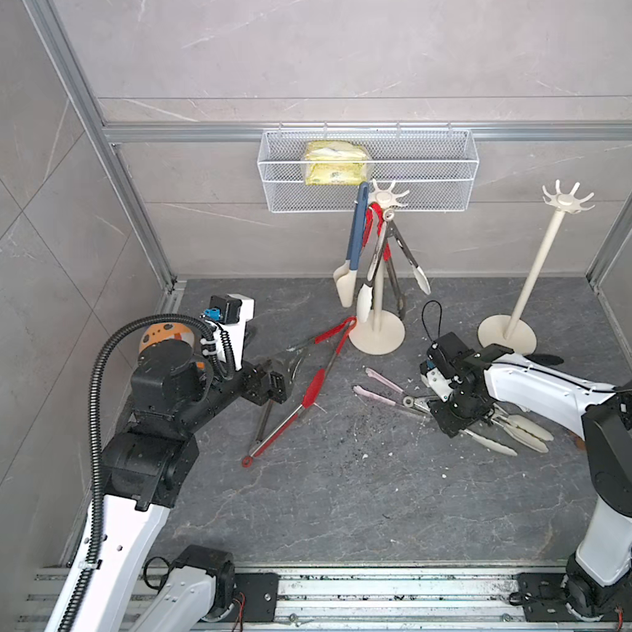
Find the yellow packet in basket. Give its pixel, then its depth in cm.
(320, 150), 85.6 cm
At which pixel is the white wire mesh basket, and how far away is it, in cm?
(324, 170), 87.3 cm
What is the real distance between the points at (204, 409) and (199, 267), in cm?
80.4
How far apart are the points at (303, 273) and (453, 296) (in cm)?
41.9
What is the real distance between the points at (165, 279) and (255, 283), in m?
0.254
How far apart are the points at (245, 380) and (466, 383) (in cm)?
33.2
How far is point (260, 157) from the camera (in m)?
0.871
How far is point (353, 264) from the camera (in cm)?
88.3
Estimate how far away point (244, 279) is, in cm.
125.9
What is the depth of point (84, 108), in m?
0.883
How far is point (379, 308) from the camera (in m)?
1.037
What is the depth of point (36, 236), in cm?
77.8
